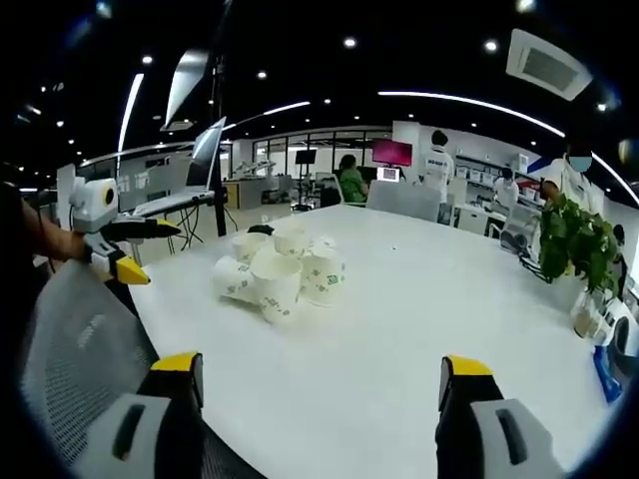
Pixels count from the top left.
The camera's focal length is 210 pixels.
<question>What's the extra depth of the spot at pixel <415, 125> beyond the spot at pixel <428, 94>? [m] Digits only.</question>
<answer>1.04</answer>
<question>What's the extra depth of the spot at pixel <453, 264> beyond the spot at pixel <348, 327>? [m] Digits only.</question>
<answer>0.16</answer>
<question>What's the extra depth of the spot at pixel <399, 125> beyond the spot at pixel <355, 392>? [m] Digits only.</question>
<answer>3.38</answer>
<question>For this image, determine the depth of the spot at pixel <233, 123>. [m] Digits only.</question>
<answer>3.78</answer>
